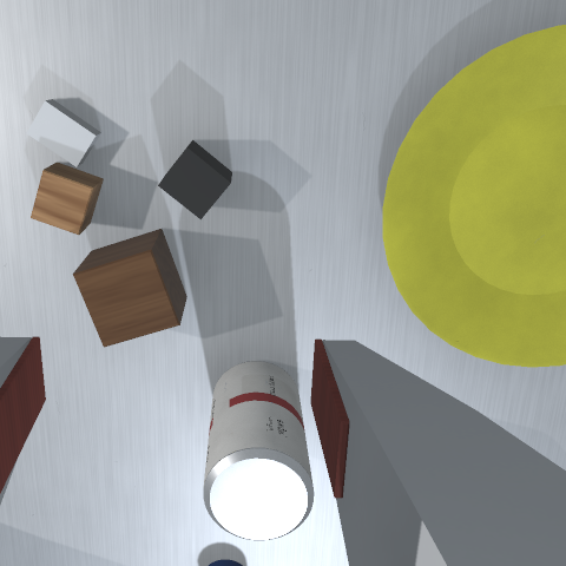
What is the current distance between the fingertips and the can at 257,454? Answer: 22.9 cm from the fingertips.
Tell me the along-axis distance from the gripper's tips to the block at 196,179. Answer: 25.7 cm from the fingertips.
Relative to the claw's center line in the wrist camera, how far up or down is the spot at 360,11? Answer: Moving 9.4 cm up aligns it.
